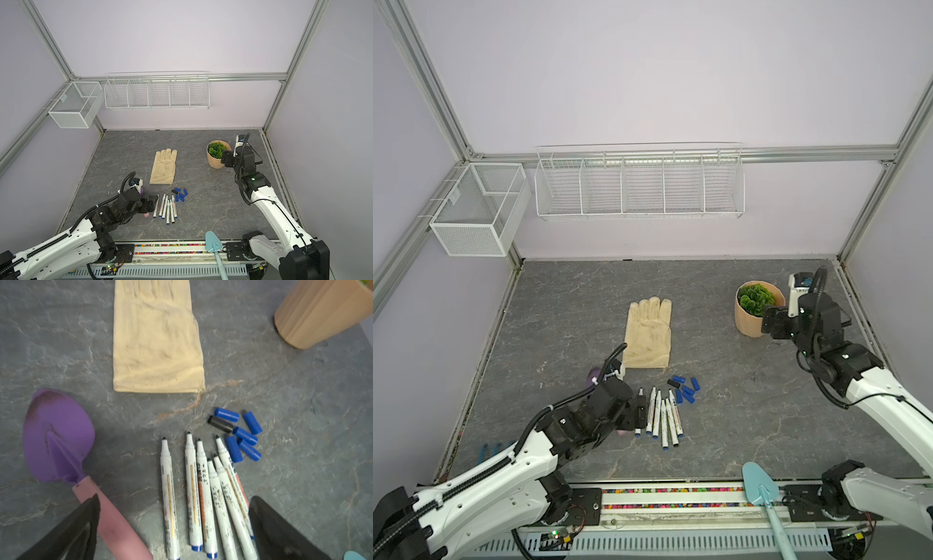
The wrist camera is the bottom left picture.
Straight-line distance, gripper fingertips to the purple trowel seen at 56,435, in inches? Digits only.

5.1

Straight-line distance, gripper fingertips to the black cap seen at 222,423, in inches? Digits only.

6.1

